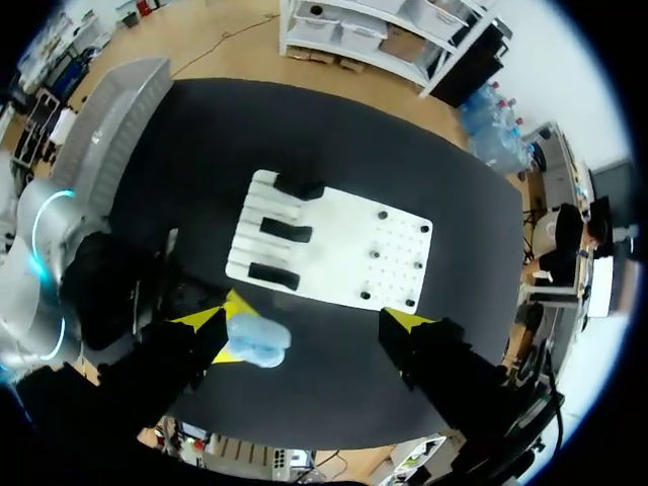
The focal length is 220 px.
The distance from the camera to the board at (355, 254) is 0.30 m.
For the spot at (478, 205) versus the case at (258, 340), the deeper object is the spot at (478, 205).
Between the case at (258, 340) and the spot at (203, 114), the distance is 0.37 m.
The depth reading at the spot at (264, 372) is 0.27 m.
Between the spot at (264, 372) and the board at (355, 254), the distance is 0.23 m.
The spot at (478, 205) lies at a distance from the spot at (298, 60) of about 1.57 m.
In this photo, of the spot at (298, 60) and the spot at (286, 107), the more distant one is the spot at (298, 60).
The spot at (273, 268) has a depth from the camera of 0.27 m.
